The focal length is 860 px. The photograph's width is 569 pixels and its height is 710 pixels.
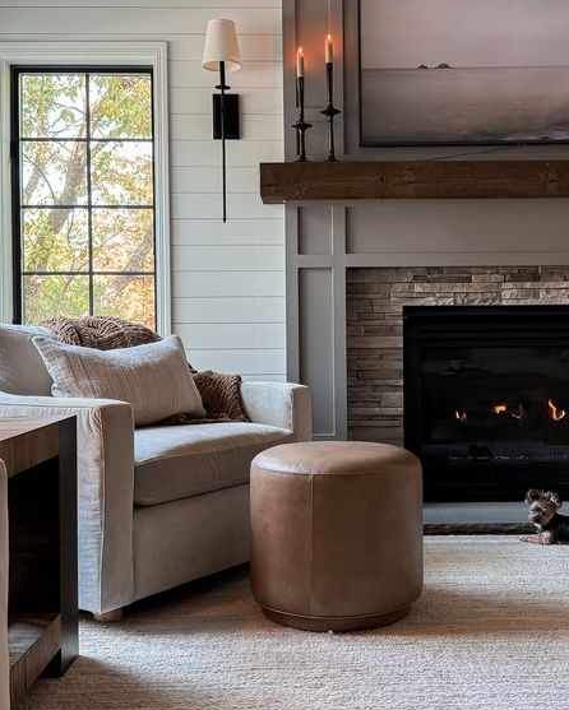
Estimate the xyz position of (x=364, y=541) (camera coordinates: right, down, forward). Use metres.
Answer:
(0.20, 0.46, 2.13)

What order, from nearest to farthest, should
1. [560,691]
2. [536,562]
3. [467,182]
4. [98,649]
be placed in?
[560,691] < [98,649] < [536,562] < [467,182]

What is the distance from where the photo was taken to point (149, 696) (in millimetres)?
1881

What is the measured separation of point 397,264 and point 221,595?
172 centimetres

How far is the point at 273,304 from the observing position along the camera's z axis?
3897mm

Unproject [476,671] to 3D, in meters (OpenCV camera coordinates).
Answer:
(0.44, 0.72, 1.94)

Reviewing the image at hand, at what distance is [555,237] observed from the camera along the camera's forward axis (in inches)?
145

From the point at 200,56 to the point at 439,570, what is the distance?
247cm

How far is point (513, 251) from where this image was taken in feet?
12.1

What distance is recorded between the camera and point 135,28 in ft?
12.7

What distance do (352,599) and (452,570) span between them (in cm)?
74

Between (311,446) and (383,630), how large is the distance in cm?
51

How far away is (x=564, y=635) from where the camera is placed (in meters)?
2.15

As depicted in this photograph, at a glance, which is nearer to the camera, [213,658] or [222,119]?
[213,658]

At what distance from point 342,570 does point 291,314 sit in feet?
5.76

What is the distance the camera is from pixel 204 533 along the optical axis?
2.57 m

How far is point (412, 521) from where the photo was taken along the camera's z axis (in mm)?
2216

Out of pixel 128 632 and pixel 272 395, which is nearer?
pixel 128 632

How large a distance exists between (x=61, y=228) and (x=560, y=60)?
2.37 m

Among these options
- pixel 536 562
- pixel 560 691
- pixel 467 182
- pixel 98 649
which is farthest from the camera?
pixel 467 182

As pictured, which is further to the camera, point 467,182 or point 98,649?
point 467,182

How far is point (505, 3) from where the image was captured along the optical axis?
3.70 m

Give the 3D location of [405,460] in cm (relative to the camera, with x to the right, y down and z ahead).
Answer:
(31, 27, 223)
